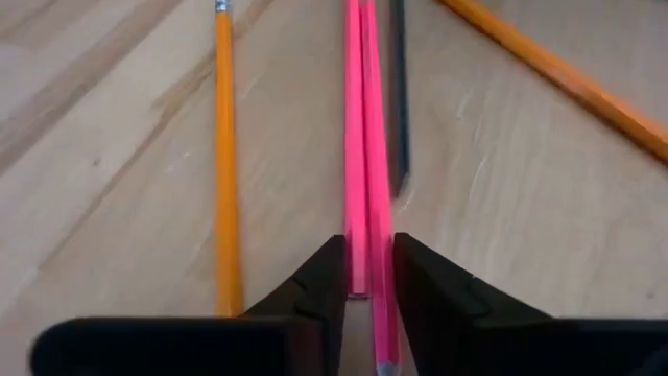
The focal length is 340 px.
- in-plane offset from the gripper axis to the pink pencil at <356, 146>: 0 cm left / 3 cm up
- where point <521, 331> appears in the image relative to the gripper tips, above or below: below
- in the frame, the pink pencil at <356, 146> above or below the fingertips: above
